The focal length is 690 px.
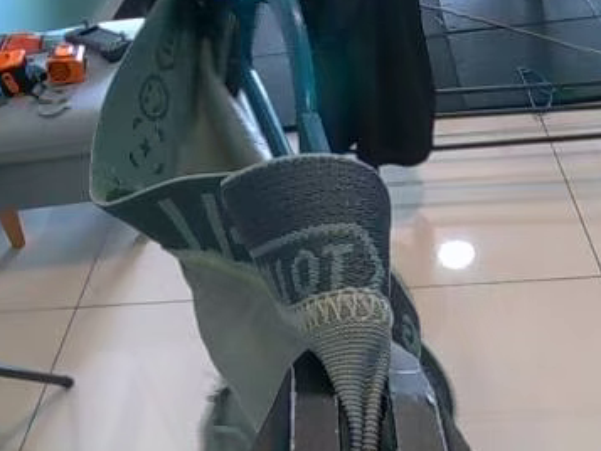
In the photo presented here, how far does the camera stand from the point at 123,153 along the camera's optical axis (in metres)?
0.21

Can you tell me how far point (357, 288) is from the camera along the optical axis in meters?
0.10

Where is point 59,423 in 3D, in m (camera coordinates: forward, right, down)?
(1.223, -0.440, 0.360)

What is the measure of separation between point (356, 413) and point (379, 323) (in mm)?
13

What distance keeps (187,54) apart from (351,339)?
163 millimetres

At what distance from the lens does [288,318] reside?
0.318 feet

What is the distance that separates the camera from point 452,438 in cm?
7.9

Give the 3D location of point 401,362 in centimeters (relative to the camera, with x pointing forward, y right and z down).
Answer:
(8.8, 1.3, 1.8)

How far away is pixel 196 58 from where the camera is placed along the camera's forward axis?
0.751 ft

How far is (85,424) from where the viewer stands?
1214 mm

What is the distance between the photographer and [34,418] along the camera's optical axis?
4.075 ft

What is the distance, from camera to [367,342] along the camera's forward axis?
0.09 metres

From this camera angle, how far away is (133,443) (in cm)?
117.7

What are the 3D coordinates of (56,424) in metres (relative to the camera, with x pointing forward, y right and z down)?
(1.221, -0.445, 0.362)
